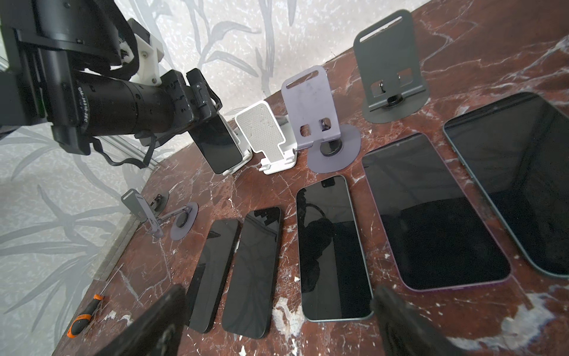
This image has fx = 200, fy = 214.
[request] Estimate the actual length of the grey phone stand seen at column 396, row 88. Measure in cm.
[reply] 11.1
